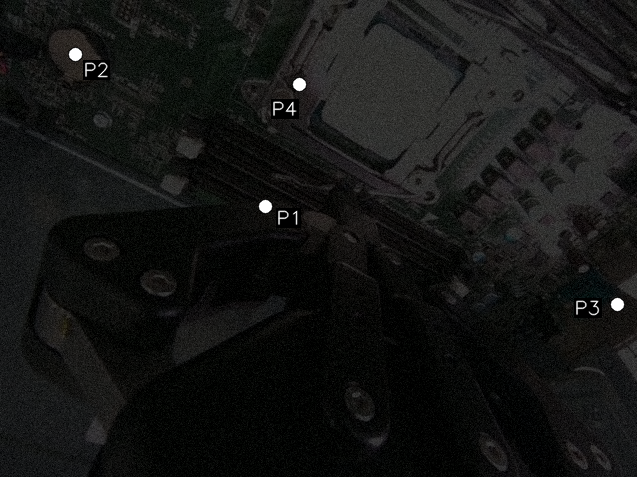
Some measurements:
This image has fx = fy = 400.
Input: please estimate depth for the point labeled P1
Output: 11.2 centimeters
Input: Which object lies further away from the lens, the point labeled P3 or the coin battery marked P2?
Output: The point labeled P3
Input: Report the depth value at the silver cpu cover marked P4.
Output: 15.7 centimeters
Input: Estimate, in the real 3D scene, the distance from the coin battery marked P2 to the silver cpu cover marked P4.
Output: 8.9 centimeters
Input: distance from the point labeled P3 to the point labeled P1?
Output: 19.6 centimeters
